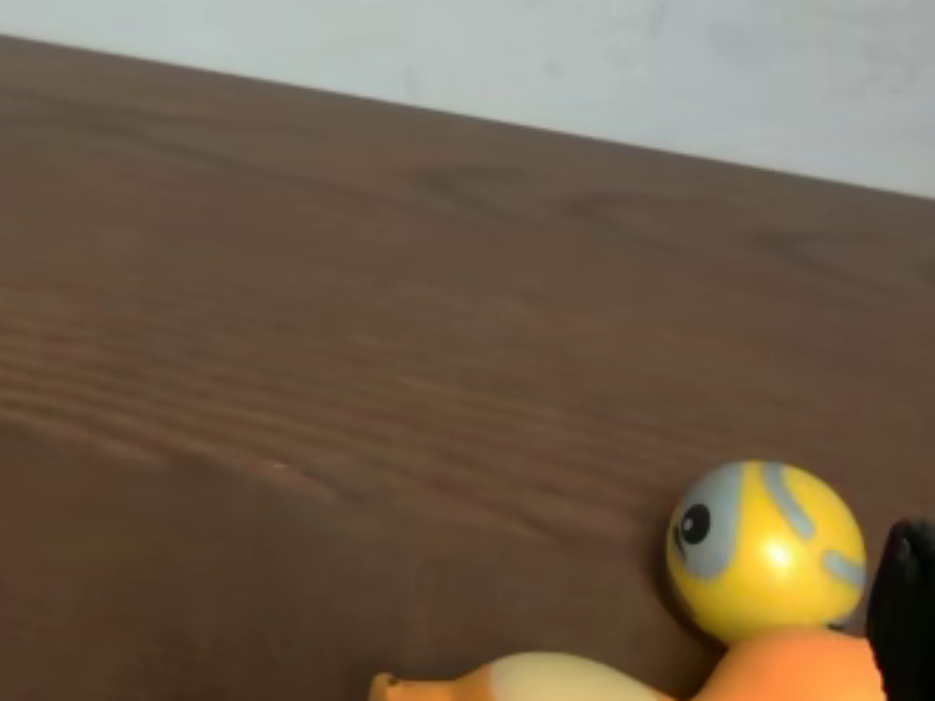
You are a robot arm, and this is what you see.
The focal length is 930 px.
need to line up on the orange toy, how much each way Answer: 3.5 inches right, 4.6 inches down
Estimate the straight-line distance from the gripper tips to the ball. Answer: 8.0 inches
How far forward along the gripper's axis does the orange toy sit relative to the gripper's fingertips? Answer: 2.9 inches
